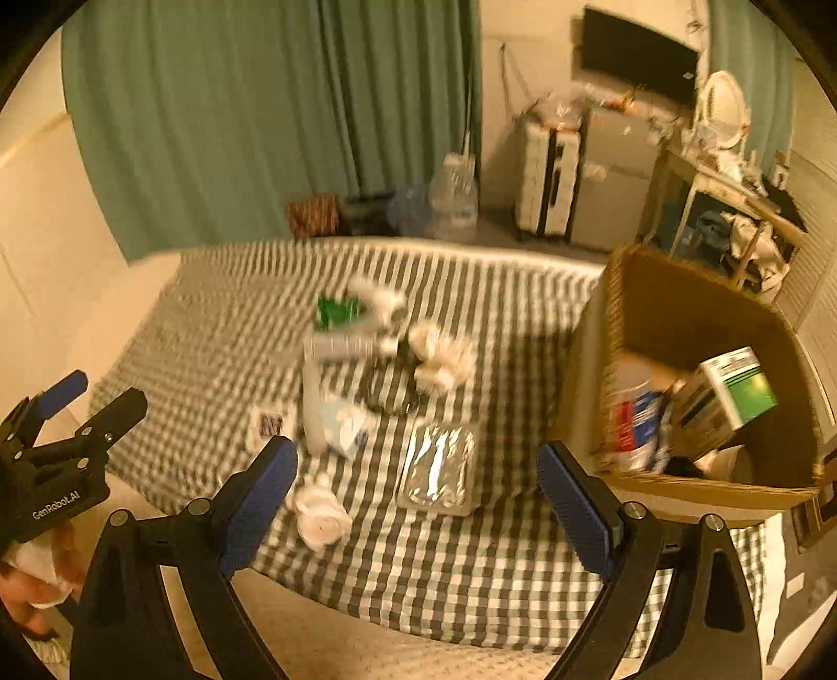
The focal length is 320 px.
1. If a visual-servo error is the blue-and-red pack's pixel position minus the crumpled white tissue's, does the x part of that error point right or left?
right
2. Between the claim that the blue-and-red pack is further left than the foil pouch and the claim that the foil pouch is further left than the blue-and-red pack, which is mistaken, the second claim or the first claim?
the first claim
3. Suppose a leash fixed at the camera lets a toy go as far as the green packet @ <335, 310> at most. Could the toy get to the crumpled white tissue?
yes
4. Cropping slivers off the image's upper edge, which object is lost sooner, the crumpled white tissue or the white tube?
the white tube
